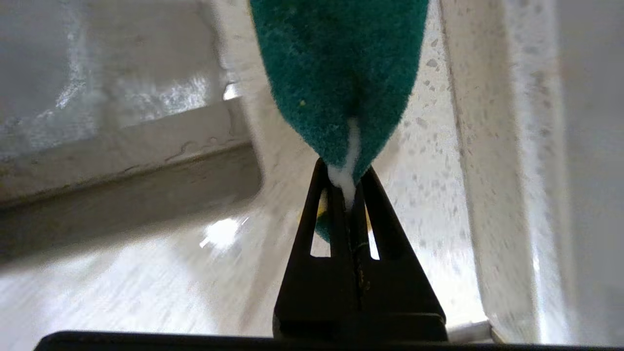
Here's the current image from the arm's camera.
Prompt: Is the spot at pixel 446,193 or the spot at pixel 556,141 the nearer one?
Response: The spot at pixel 556,141

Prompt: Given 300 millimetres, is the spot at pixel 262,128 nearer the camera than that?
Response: Yes

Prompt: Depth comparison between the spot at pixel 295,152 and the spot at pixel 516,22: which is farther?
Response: The spot at pixel 295,152

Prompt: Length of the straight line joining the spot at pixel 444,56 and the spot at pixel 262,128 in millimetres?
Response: 95 millimetres

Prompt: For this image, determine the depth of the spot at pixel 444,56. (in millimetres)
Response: 150 millimetres

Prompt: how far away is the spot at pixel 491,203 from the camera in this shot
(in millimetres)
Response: 145 millimetres

